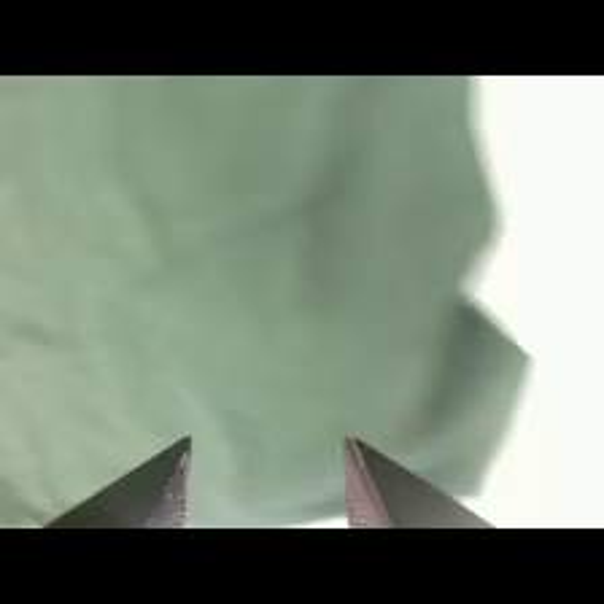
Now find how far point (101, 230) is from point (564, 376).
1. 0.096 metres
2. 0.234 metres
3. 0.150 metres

2.

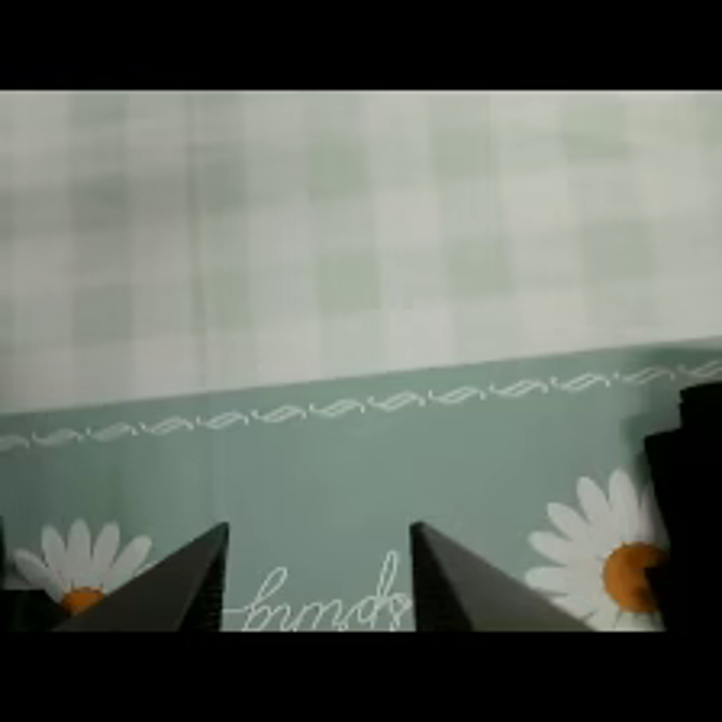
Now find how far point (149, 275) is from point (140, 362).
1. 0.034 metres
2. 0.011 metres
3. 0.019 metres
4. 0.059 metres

4.

